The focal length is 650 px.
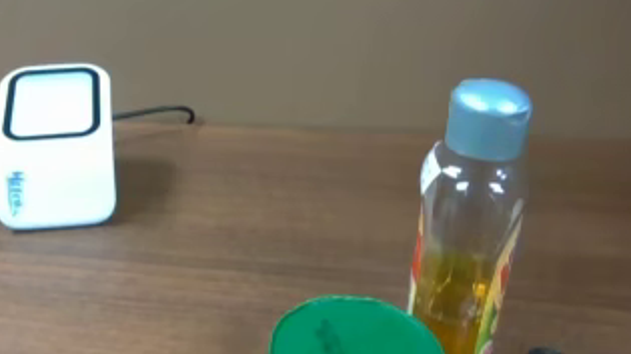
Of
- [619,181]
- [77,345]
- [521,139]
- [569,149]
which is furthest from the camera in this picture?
[569,149]

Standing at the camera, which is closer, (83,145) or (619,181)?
(83,145)

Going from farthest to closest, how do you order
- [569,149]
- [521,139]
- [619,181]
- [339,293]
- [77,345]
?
[569,149]
[619,181]
[339,293]
[77,345]
[521,139]

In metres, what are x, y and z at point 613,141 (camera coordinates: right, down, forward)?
(0.264, -0.034, 0.636)

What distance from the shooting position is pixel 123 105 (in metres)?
0.62

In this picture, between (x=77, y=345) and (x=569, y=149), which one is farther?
(x=569, y=149)

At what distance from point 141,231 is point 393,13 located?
29.5 cm

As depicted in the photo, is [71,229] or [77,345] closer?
[77,345]

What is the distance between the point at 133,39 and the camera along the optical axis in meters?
0.59

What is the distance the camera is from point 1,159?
41.9 centimetres

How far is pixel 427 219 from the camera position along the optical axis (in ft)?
1.00

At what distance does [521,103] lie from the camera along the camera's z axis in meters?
0.30

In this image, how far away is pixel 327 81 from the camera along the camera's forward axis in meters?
0.61

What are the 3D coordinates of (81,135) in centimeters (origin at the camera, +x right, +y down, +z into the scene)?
(-16.6, -3.0, 44.1)

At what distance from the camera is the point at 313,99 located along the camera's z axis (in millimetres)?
622

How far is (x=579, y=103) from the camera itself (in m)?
0.63

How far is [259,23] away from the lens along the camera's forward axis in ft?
1.92

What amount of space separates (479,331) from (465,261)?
0.04 metres

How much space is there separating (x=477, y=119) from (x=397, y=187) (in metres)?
0.25

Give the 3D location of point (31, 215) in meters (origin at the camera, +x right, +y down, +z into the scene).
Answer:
(-0.202, 0.028, 0.438)

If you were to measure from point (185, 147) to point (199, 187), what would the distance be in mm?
77

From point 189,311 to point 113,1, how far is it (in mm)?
324

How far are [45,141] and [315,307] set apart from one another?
0.26 meters
